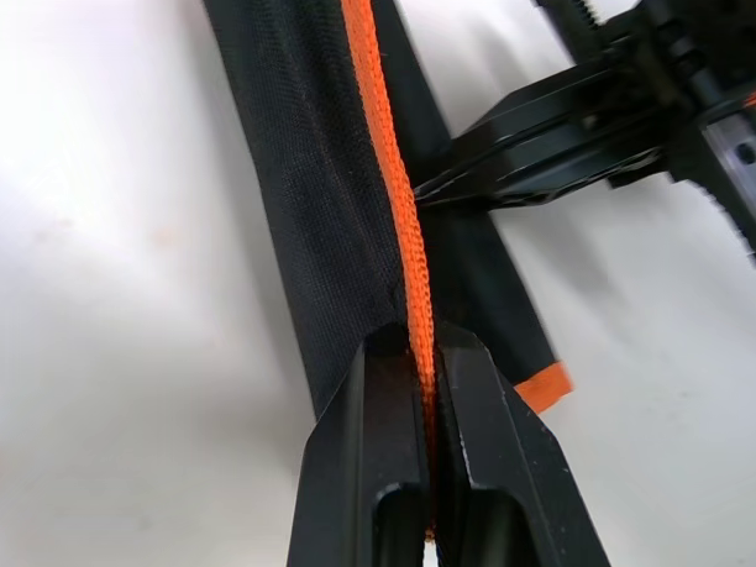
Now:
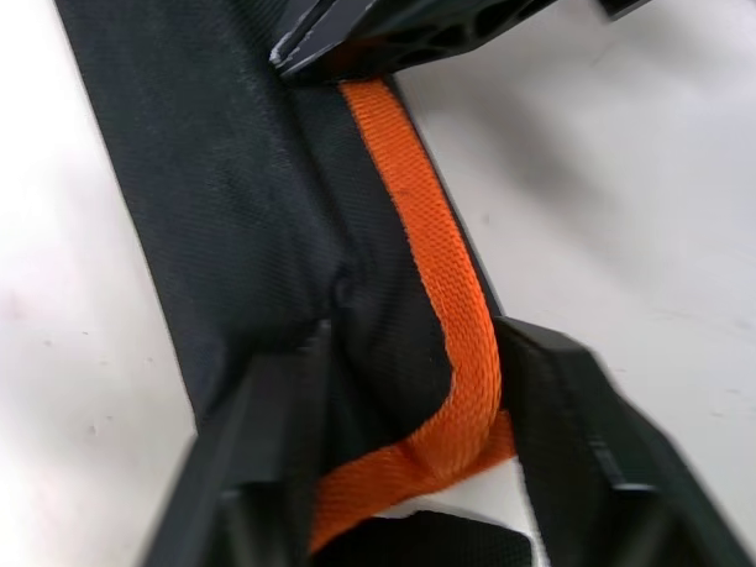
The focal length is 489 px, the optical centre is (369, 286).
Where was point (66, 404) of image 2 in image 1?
[203, 328]
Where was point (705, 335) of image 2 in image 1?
[640, 355]
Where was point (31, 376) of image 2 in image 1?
[178, 302]
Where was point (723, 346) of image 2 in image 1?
[650, 364]
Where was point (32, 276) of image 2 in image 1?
[186, 228]
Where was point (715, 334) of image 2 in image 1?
[646, 355]
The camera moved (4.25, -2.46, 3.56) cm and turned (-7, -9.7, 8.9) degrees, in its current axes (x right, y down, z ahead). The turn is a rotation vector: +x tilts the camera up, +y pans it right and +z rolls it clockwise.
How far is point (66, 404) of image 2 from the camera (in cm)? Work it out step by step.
Match in image 1: (203, 328)
Lens distortion: small
With the camera's turn undone = (203, 328) rotated by (7, 9.7, -8.9) degrees = (295, 286)
Shift in x = 295 - 66 = 229 px
Pixels from centre = 295 - 369 = -74 px
Depth = (focal length × move right - pixels from centre × move ahead) / shift = (489 × 4.25 - (-74) × 3.56) / 229 = (2078.25 - (-263.44)) / 229 = 2341.69 / 229 = 10.2 cm
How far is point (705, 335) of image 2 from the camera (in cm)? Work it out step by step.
Match in image 1: (640, 355)
Lens distortion: small
With the camera's turn undone = (640, 355) rotated by (7, 9.7, -8.9) degrees = (763, 245)
Shift in y = 245 - 335 = -90 px
Pixels from centre = 245 - 286 = -41 px
Depth = (focal length × move down - pixels from centre × move ahead) / shift = (489 × (-2.46) - (-41) × 3.56) / (-90) = (-1202.94 - (-145.96)) / (-90) = -1056.98 / (-90) = 11.7 cm
